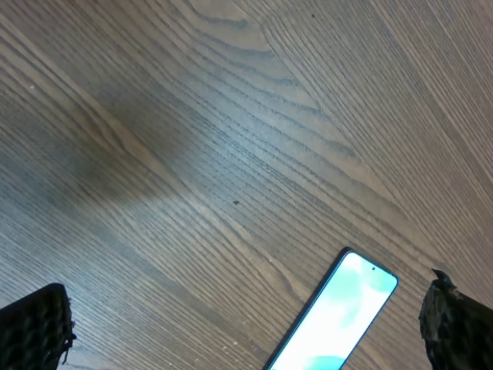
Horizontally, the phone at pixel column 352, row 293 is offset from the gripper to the right.
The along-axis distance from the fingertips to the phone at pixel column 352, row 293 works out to 18 cm.
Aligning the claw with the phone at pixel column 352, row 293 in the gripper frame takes 12 cm right and 17 cm down.
